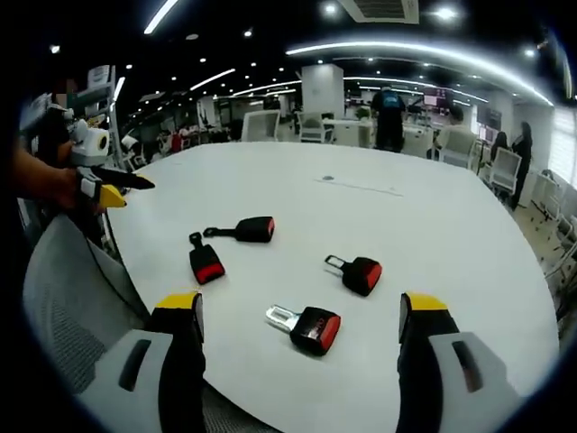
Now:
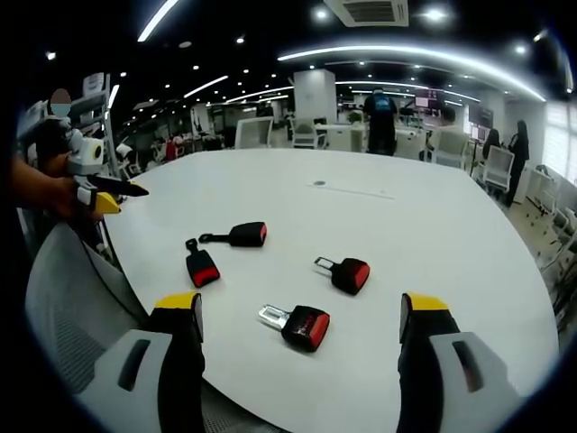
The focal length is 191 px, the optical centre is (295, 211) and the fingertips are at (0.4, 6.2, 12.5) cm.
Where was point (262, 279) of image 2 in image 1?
[270, 276]
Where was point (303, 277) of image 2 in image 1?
[312, 276]
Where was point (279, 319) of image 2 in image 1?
[288, 321]
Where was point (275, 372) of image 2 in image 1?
[282, 375]
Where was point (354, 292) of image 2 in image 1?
[366, 293]
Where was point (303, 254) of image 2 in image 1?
[312, 251]
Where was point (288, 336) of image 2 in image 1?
[297, 339]
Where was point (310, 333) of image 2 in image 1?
[321, 336]
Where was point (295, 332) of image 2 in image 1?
[304, 335]
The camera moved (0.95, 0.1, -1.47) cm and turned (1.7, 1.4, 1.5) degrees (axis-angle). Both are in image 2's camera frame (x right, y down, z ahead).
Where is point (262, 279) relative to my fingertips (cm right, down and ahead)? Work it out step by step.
Match in image 1: (270, 276)
Lens distortion: small
Corrected for the turn = (270, 276) rotated by (-1.7, -1.4, -1.5) degrees = (267, 283)
Shift in x = 267 - 262 = 5 px, too small to triangulate
Depth by eye ~ 29.9 cm
Right of the camera ~ -5.3 cm
Down from the camera ~ 11.2 cm
Offset = (right, down, depth) - fingertips = (-5.3, 11.2, 29.9) - (0.4, 6.2, 12.5) = (-5.7, 5.0, 17.4) cm
If I closed now, would that point be between the fingertips? no
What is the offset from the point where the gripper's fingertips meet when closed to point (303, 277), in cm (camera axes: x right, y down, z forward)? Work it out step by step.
Match in image 1: (312, 276)
Lens distortion: small
Corrected for the turn = (312, 276) rotated by (-1.7, -1.4, -1.5) degrees = (309, 282)
Shift in x = 309 - 303 = 6 px, too small to triangulate
Depth by eye ~ 29.7 cm
Right of the camera ~ 1.4 cm
Down from the camera ~ 10.7 cm
Offset = (right, down, depth) - fingertips = (1.4, 10.7, 29.7) - (0.4, 6.2, 12.5) = (1.0, 4.5, 17.2) cm
If I closed now, would that point be between the fingertips? no
